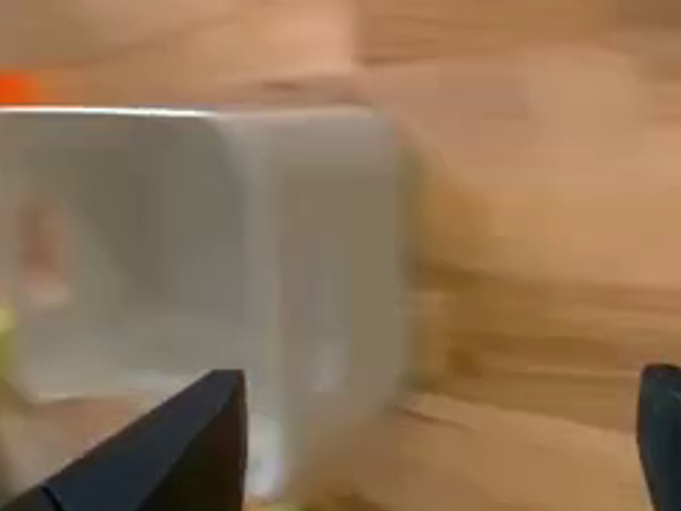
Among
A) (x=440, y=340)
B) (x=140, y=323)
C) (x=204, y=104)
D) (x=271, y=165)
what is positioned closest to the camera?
(x=271, y=165)

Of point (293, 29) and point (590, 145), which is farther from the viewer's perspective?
point (293, 29)

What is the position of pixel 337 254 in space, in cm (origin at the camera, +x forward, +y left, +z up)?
(31.3, 0.1, 0.0)

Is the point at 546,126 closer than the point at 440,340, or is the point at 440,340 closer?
the point at 546,126

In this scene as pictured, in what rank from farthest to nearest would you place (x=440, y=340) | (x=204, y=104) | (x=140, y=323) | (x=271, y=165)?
(x=140, y=323) > (x=204, y=104) > (x=440, y=340) > (x=271, y=165)

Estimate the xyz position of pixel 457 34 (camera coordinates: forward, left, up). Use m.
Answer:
(0.315, -0.041, 0.078)

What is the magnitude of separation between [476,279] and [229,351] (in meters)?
0.159

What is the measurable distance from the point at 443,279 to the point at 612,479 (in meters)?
0.095

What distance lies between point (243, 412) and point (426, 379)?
267 millimetres

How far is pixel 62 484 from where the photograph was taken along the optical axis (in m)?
0.076

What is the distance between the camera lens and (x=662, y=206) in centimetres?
27.8

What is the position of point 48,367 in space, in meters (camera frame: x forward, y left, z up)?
(0.441, 0.142, -0.055)

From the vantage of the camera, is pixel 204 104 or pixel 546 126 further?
pixel 204 104

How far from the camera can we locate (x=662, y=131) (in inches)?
10.71

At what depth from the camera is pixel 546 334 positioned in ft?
1.043

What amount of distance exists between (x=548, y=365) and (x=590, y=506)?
0.053 metres

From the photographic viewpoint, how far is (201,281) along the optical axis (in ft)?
1.477

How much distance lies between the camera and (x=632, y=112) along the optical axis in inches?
10.91

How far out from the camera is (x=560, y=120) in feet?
0.968

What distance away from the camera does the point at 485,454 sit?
35.1cm

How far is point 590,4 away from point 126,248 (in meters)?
0.276

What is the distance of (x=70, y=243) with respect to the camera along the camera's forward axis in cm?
44.8

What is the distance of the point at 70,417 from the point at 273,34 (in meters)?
0.328
